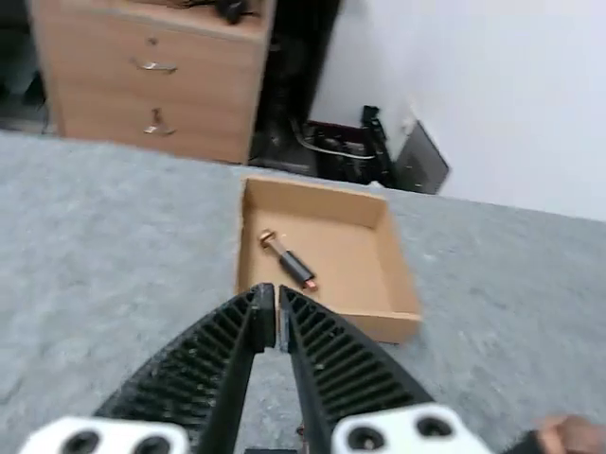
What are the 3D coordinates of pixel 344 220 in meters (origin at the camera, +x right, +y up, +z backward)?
(0.056, 0.002, -0.452)

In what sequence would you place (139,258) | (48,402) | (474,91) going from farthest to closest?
(474,91) > (139,258) > (48,402)

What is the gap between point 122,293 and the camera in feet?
1.194

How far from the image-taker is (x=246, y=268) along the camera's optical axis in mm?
402

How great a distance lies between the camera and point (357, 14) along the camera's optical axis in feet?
4.598

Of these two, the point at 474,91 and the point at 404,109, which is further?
the point at 404,109

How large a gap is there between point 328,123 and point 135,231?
1306 millimetres

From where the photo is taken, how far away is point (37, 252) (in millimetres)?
382

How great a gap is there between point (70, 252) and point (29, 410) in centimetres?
14.3

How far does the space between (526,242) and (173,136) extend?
34.42 inches

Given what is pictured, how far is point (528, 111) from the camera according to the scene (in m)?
0.900

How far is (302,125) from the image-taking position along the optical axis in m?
1.639

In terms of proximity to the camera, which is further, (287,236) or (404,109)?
(404,109)

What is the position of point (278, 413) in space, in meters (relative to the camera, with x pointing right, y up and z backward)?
(-0.009, -0.138, -0.311)

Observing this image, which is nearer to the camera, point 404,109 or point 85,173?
point 85,173

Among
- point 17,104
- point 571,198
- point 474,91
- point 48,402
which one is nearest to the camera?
point 48,402

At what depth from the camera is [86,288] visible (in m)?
0.363

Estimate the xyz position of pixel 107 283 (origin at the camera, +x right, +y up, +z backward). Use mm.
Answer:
(-157, -52, -369)

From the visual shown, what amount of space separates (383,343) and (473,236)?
0.197m

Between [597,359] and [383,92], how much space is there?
1317mm

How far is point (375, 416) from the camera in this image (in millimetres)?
76

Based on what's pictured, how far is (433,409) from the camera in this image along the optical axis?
0.076 metres

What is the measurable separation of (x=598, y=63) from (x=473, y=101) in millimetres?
345
